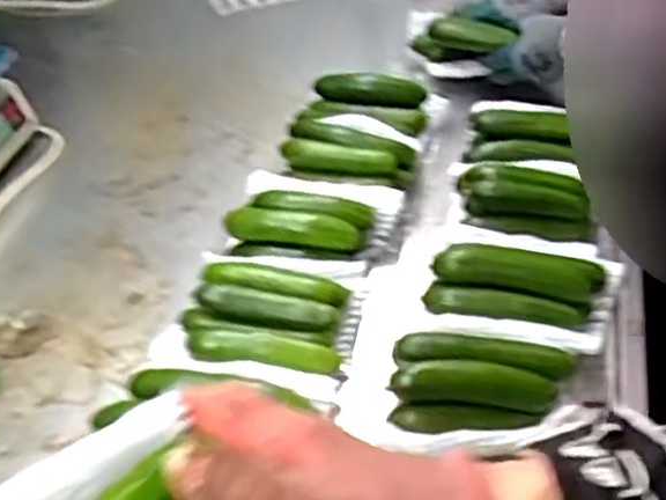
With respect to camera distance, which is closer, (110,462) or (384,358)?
(110,462)

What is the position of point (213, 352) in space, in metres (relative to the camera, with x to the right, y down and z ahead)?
(-0.098, 0.084, 0.670)

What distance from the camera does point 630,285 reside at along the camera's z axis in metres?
0.73

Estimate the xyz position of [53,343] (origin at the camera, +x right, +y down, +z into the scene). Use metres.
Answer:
(-0.251, 0.084, 0.742)

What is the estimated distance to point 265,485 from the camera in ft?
0.94

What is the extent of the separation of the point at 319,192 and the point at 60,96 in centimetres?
47.5

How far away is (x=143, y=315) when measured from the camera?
0.76 metres

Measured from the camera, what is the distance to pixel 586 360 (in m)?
0.68

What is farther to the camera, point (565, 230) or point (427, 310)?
point (565, 230)

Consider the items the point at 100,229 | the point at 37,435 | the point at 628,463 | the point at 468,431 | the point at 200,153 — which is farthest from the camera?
the point at 200,153

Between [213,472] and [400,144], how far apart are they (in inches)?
23.75

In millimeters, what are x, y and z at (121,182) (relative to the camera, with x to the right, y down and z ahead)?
(-244, -78, 953)

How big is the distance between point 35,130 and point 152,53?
0.18 metres

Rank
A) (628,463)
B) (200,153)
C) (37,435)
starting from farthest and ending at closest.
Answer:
(200,153) → (37,435) → (628,463)

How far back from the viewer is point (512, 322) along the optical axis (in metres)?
0.67

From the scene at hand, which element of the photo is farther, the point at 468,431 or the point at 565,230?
the point at 565,230

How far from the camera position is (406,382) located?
0.61 metres

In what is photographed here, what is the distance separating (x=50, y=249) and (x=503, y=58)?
1.814 feet

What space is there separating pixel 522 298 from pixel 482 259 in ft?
0.15

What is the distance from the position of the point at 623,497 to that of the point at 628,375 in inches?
16.61

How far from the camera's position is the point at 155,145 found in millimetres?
970

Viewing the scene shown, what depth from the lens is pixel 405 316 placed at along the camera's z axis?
71.2cm

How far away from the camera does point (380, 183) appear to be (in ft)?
2.71
